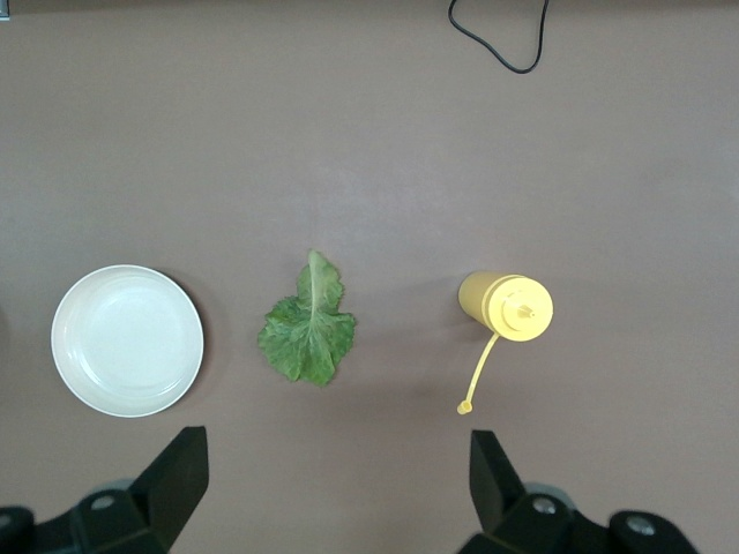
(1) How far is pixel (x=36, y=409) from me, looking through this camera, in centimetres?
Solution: About 60.1 centimetres
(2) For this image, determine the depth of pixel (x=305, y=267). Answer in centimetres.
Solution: About 58.3 centimetres
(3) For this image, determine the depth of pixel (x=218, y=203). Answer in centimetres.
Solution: About 58.6 centimetres
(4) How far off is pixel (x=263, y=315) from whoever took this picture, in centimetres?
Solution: About 59.2 centimetres
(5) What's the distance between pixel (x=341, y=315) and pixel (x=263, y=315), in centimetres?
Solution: About 10.4 centimetres
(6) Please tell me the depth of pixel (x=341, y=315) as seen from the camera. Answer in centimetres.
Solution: About 58.0 centimetres
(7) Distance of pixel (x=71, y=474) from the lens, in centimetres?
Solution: About 60.4 centimetres
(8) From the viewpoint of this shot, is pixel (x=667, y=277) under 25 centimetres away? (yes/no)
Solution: No
